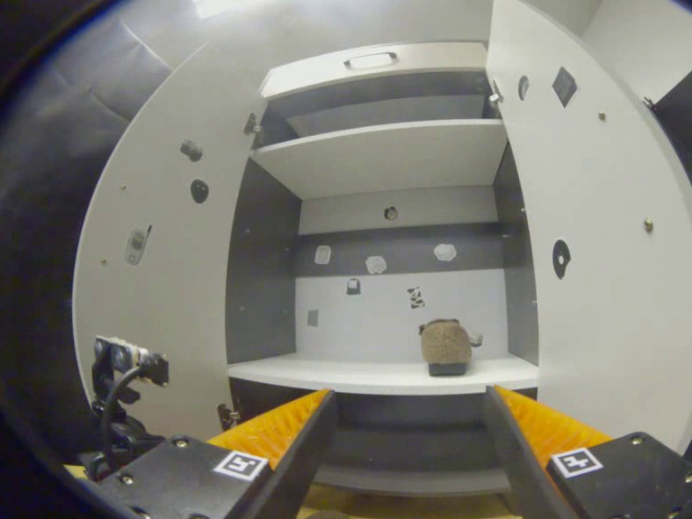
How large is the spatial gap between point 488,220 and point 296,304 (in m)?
0.527

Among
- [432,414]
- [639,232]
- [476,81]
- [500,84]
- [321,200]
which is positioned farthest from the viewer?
[321,200]

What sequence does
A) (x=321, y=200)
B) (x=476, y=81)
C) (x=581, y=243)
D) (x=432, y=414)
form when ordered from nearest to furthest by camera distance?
1. (x=581, y=243)
2. (x=476, y=81)
3. (x=432, y=414)
4. (x=321, y=200)

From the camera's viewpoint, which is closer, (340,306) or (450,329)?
(450,329)

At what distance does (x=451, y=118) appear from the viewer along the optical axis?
58.8 centimetres

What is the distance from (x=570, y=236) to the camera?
7.99 inches

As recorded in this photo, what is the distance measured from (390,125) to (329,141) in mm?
116

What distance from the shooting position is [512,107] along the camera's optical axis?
1.029 ft

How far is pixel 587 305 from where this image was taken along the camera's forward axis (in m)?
0.173

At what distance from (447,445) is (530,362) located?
0.873ft

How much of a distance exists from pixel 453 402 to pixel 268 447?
596mm

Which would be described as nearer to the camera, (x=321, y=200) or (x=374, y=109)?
(x=374, y=109)

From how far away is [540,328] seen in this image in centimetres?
28.3

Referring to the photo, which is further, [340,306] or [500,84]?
[340,306]

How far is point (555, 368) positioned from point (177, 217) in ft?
1.687

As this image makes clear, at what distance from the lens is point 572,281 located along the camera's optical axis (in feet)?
0.661

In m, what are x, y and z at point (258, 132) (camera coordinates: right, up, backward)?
(-0.191, 0.287, -0.522)

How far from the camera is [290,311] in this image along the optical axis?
69.4 cm

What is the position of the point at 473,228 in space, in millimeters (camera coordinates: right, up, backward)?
(292, 85, -618)

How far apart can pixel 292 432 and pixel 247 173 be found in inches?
21.40

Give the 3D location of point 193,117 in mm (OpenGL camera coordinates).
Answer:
(-250, 243, -352)

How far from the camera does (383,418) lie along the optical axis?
57.5cm

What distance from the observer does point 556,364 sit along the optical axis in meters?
0.224
